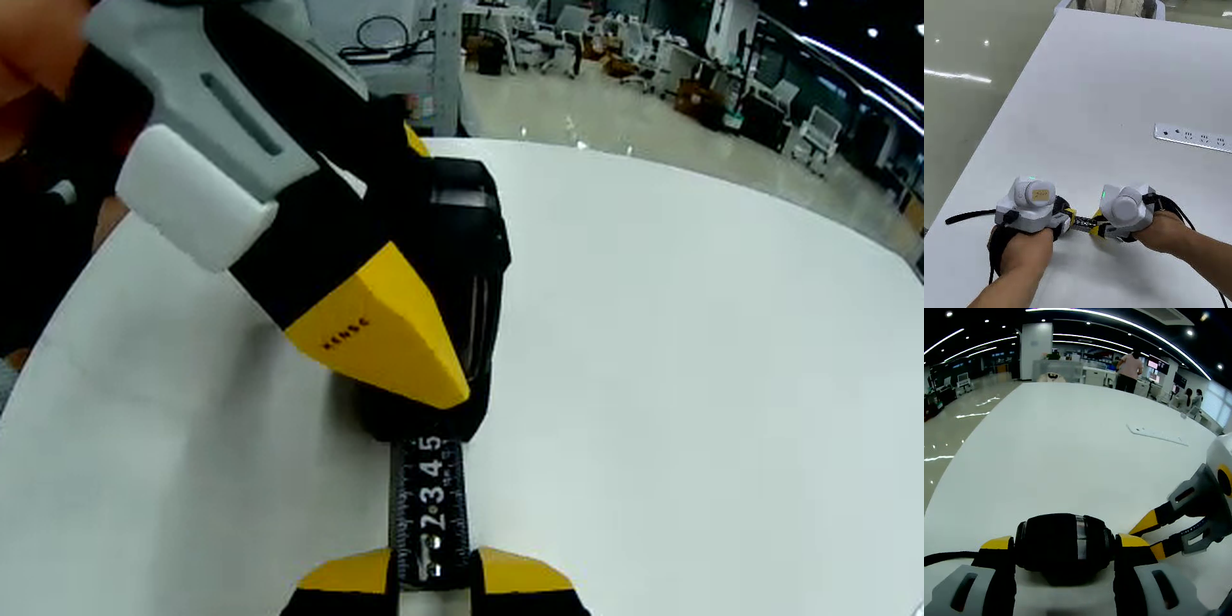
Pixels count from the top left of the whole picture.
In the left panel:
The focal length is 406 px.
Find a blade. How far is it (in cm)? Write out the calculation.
Location: (430, 494)
Edge pixels: (399, 513), (465, 513)
Size in pixels = 465 - 399 = 66 px
Actual size ≈ 2.0 cm
Distance from the camera = focal length * actual size / size in pixels = 406 * 2.0 / 66 = 12.3 cm
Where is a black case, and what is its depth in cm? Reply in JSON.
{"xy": [472, 252], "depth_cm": 11.0}
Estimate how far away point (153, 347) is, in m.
0.180
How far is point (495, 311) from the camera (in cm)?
12.0
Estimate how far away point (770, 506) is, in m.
0.133
